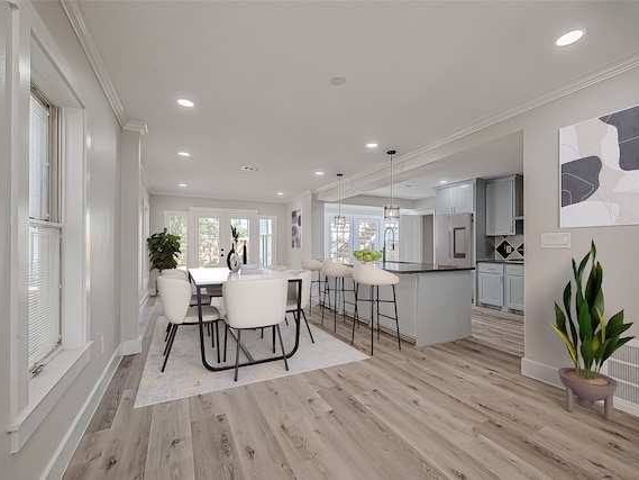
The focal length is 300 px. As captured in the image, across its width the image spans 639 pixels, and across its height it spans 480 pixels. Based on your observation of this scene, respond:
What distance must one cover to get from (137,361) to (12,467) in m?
2.14

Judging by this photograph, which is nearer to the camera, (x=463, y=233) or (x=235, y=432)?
(x=235, y=432)

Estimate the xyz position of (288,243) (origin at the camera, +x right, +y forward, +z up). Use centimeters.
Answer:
(-89, 871, -10)

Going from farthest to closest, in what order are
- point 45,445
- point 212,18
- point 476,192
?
point 476,192, point 212,18, point 45,445

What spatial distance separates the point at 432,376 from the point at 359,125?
262cm

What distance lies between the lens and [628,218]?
6.78ft

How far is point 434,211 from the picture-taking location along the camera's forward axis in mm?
7593

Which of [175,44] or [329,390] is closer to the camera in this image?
[175,44]

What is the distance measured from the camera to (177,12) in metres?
1.71

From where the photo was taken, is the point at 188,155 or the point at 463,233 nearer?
the point at 188,155

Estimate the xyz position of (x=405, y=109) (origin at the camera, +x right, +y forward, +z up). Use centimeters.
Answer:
(85, 288, 127)

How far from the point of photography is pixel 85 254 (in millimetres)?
1959

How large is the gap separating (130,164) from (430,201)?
6.75m

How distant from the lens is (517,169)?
4932mm

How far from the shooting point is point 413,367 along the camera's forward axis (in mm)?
2883

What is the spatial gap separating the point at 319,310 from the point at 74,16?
471cm

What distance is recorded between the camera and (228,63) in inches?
86.3

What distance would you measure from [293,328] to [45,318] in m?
2.93

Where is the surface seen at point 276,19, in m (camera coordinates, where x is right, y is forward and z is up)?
(-0.24, 1.75, 1.28)

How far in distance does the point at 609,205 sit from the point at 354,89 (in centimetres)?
214

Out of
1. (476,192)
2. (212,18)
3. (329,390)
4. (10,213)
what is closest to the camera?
(10,213)

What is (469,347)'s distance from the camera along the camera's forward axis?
344 cm

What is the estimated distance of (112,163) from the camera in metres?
2.74
